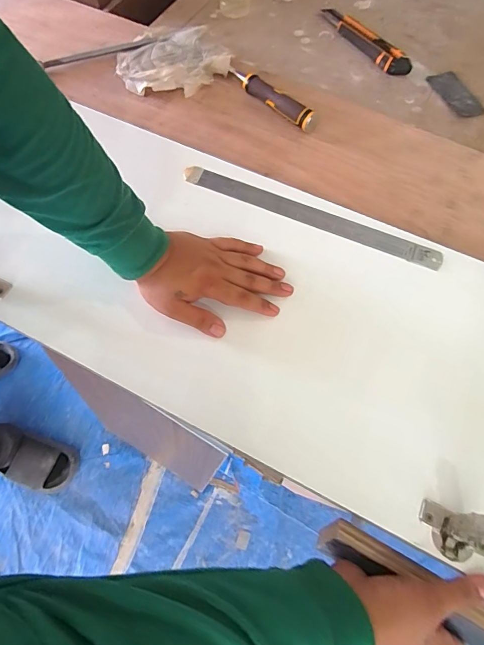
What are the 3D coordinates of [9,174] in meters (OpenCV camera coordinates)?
(-0.191, -0.124, 0.300)

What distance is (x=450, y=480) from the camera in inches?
16.49

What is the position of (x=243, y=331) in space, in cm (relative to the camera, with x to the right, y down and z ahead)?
(0.0, 0.4, 45.0)

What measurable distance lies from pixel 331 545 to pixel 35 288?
1.377ft

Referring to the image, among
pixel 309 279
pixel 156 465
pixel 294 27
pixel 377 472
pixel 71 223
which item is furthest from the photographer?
pixel 156 465

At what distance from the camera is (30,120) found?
0.272 meters

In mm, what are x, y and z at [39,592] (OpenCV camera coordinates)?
(-125, 161, 264)

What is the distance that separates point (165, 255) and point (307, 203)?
8.06 inches

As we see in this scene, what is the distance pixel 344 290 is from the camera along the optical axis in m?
0.476

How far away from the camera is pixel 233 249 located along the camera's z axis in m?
0.455

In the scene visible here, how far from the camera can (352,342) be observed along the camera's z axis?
18.03 inches

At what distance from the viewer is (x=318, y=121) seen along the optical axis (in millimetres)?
568

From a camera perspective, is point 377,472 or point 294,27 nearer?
point 377,472

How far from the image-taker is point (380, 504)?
41.0 centimetres

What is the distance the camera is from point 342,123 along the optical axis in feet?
1.903

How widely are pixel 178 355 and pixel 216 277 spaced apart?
0.095m

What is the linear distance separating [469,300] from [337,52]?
1.590ft

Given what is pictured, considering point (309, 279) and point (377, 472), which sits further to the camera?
point (309, 279)

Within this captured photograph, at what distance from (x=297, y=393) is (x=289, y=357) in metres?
0.039

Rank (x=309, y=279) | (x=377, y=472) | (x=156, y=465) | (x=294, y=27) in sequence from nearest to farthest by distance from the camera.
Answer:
1. (x=377, y=472)
2. (x=309, y=279)
3. (x=294, y=27)
4. (x=156, y=465)

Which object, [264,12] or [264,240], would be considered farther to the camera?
[264,12]

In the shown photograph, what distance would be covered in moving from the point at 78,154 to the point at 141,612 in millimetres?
331

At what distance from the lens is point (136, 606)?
0.280m
